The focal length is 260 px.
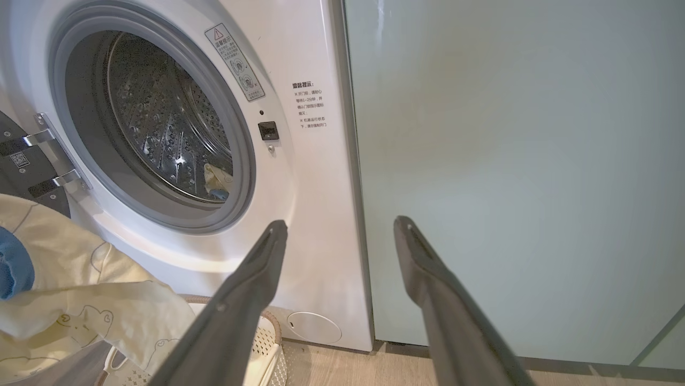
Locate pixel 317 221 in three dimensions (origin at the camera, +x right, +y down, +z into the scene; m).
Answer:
(-0.035, 0.038, 0.362)

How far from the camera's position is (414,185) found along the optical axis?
30.1cm

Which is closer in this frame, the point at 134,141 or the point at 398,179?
the point at 398,179

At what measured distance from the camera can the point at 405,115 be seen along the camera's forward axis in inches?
10.21

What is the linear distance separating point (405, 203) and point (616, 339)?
15.89 inches

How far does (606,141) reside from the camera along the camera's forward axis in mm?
234

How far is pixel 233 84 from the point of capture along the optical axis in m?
0.300

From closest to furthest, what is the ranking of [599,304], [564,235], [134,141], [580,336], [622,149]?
[622,149] < [564,235] < [599,304] < [580,336] < [134,141]

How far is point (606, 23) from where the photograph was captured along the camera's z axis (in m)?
0.188

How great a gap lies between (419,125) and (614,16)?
16.7cm

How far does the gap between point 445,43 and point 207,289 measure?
571 millimetres

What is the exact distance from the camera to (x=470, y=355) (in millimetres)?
59

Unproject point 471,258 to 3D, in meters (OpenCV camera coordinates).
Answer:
(0.169, 0.083, 0.341)

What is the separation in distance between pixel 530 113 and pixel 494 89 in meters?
0.042

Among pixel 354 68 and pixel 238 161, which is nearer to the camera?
pixel 354 68

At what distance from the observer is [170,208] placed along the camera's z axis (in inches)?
18.96

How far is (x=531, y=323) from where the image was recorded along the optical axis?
38.5 cm

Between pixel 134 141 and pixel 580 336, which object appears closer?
pixel 580 336

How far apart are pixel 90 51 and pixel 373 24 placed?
16.25 inches

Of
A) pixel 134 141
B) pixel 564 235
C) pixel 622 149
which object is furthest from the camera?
pixel 134 141

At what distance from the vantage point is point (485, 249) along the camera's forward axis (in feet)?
1.079

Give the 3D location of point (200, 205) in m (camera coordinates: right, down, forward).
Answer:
(-0.272, 0.020, 0.495)

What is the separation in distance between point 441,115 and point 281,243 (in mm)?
218
